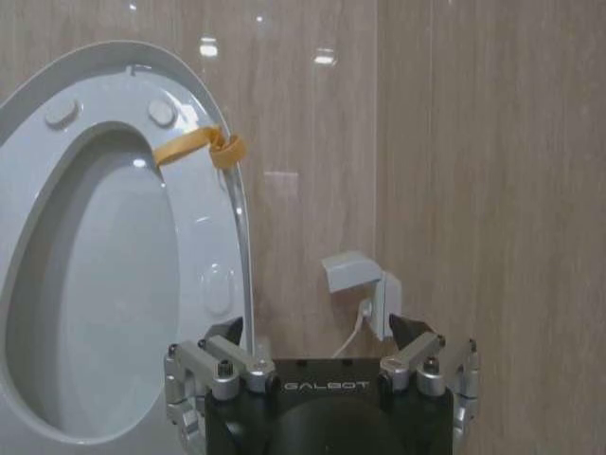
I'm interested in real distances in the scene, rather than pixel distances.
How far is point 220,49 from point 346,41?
0.284 meters

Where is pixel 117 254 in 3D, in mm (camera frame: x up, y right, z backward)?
(-25, -266, -429)

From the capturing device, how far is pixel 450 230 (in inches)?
18.39

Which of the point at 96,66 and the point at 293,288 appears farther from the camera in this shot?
the point at 293,288

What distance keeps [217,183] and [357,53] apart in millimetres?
457

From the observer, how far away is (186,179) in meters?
0.403

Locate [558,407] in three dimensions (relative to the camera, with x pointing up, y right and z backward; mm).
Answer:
(-129, 247, -296)

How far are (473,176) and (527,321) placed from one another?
6.09 inches

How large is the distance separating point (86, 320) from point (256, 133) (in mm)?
426

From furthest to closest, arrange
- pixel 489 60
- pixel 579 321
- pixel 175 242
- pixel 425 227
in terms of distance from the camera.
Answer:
1. pixel 425 227
2. pixel 175 242
3. pixel 489 60
4. pixel 579 321

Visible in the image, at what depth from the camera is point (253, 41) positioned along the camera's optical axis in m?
0.680

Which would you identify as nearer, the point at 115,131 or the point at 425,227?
the point at 115,131

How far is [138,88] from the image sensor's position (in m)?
0.430

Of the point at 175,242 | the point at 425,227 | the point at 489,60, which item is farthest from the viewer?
the point at 425,227

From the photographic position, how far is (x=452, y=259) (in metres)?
0.462

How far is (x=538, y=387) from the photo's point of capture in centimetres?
31.7

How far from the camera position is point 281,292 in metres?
0.715

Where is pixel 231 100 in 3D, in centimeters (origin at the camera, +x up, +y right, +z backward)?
(21.9, -16.8, -68.7)

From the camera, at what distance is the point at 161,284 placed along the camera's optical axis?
0.430m

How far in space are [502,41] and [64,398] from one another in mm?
631

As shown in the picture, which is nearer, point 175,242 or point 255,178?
point 175,242

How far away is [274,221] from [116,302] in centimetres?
35.9

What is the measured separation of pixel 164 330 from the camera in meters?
0.424
